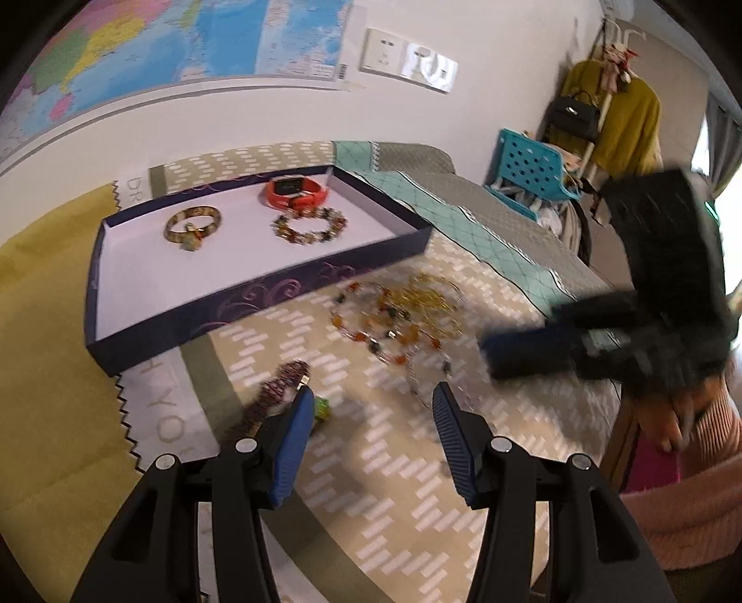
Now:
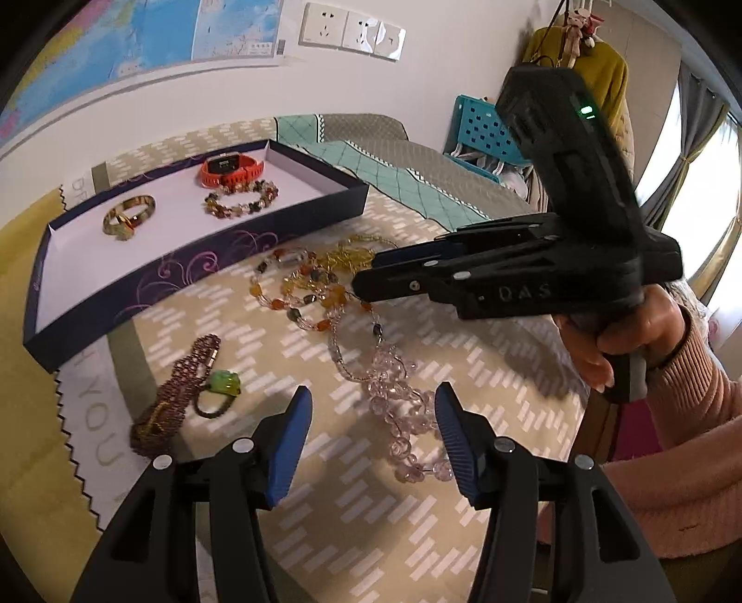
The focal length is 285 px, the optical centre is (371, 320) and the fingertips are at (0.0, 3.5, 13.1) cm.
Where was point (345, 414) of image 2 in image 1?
[421, 439]
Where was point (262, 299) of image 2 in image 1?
[344, 331]
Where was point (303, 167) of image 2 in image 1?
[368, 198]
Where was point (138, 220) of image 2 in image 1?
[206, 231]
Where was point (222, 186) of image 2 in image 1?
[291, 209]
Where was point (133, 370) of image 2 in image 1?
[213, 386]
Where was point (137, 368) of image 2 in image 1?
[218, 385]
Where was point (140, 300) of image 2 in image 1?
[220, 318]
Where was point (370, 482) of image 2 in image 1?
[440, 497]
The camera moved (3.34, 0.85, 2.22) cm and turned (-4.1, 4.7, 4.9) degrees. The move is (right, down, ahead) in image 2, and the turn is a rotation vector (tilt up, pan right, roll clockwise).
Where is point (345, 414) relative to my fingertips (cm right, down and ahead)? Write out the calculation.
In image 1: (421, 439)
Lens distortion: too large to triangulate
Depth by eye ≈ 13.2 cm
Right of the camera ≈ -1.3 cm
Down from the camera ≈ 4.5 cm
From the fingertips = (right, down, depth) - fingertips = (-1.3, 4.5, 13.2) - (0.0, 3.5, 13.1) = (-1.3, 1.0, 0.1) cm
Would closing now pinch that exact spot? maybe
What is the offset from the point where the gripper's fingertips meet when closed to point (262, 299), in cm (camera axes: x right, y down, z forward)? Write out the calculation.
In image 1: (344, 331)
Lens distortion: too large to triangulate
Depth by eye ≈ 16.6 cm
Right of the camera ≈ -6.7 cm
Down from the camera ≈ -1.3 cm
From the fingertips = (right, down, depth) - fingertips = (-6.7, -1.3, 16.6) - (0.0, 3.5, 13.1) = (-6.7, -4.8, 3.5) cm
Would closing now pinch that exact spot? no
